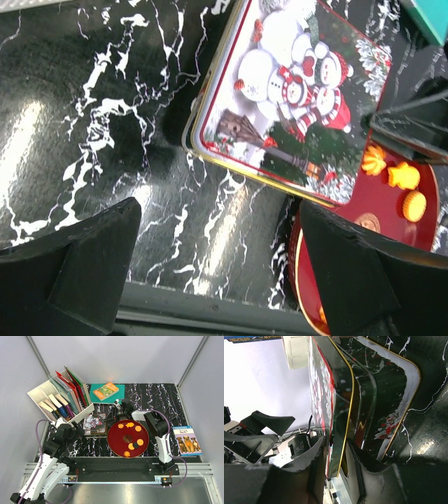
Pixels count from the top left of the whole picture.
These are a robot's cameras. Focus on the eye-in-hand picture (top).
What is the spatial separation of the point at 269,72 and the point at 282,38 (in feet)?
0.106

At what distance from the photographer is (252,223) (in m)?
0.322

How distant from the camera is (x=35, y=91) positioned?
214mm

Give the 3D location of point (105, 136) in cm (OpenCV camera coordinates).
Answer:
(-10.5, -3.0, 24.0)

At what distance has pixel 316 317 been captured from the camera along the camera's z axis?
383 millimetres

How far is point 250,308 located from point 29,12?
1.256ft

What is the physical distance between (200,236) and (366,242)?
22.3 centimetres

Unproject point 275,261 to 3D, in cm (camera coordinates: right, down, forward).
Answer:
(6.4, 11.7, 34.7)

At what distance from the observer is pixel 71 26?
217 millimetres

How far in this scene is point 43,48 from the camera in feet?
0.695

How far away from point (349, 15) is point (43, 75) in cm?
34.8

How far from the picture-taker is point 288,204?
0.341 metres

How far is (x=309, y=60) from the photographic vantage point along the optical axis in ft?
0.803

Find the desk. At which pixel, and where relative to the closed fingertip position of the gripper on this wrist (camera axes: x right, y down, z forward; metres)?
(91, 105), offset (-0.112, -0.075, 0.083)

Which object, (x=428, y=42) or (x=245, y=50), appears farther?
(x=428, y=42)

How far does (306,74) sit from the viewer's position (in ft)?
0.803

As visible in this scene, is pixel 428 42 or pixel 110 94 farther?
pixel 428 42

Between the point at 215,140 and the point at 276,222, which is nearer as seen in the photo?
the point at 215,140
